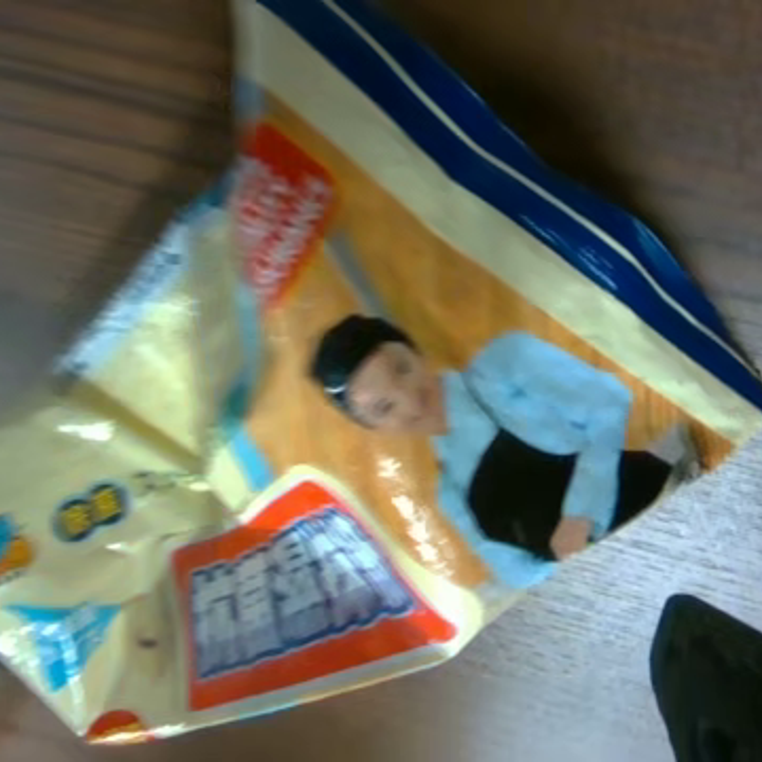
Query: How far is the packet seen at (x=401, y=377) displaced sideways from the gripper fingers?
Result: Right: 1.4 centimetres.
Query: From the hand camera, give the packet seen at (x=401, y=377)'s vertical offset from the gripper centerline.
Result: Up: 2.4 centimetres.
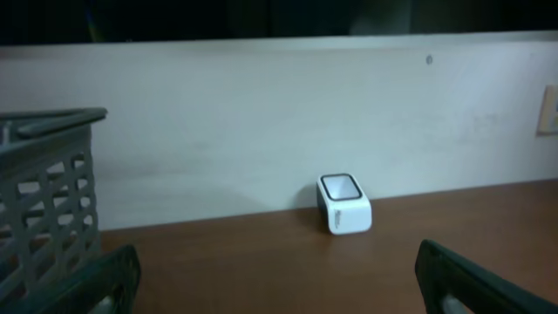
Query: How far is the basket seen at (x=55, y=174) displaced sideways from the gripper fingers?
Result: Left: 19.9 centimetres.
